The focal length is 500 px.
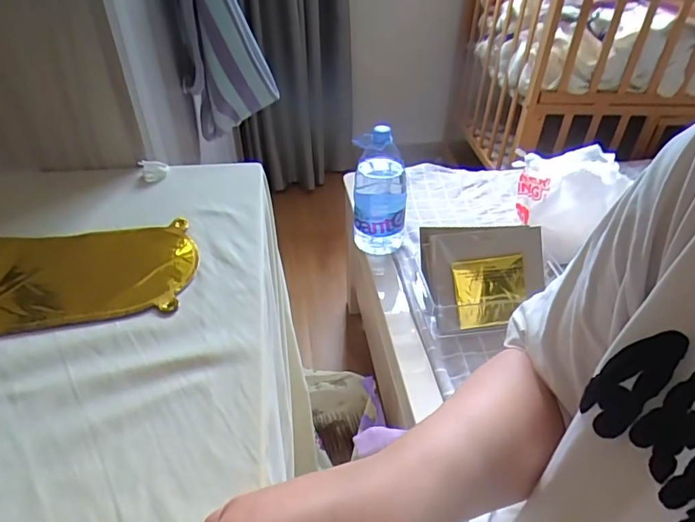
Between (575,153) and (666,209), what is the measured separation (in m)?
0.768

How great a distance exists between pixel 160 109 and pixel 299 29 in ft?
3.366

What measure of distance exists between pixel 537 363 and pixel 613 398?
0.357 feet

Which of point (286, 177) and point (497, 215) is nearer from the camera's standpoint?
point (497, 215)

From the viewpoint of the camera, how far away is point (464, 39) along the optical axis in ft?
5.149

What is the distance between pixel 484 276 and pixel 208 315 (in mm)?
544

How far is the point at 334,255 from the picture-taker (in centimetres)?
167.1

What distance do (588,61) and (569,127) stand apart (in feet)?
0.568

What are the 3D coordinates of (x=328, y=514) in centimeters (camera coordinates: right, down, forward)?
(-0.8, 10.6, 20.9)

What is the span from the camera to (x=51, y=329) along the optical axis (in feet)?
1.240

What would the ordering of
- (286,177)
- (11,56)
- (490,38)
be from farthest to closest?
1. (286,177)
2. (490,38)
3. (11,56)

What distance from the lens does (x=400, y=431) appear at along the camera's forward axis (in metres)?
0.654

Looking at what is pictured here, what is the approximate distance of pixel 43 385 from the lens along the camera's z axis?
34.1 cm

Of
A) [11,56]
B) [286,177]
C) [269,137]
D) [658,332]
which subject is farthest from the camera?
[286,177]

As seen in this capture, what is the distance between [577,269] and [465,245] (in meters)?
0.501

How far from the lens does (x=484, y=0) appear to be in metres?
1.419

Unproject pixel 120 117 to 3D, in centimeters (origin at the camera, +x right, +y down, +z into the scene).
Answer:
(-23.9, -15.1, 54.1)

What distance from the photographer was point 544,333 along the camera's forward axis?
34.1 cm

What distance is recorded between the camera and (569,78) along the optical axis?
1.246 metres

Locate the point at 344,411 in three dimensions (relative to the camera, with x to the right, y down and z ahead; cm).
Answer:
(-0.5, 31.3, 103.3)

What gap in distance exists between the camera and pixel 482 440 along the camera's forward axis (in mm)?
265

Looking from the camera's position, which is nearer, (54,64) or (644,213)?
(644,213)
